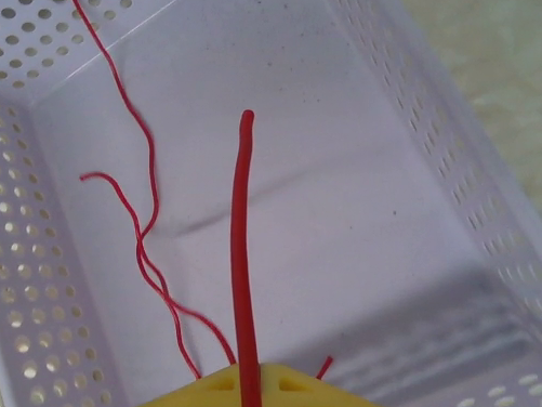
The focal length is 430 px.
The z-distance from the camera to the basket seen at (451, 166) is 20.2 centimeters.
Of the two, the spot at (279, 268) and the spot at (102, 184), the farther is the spot at (102, 184).
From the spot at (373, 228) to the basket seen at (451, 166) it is 6.0 centimeters.
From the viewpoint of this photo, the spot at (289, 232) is 26.0 centimeters away.
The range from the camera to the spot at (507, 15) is 24.7 centimeters.
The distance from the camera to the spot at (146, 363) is 27.1 centimeters.
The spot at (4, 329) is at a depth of 22.1 centimeters.
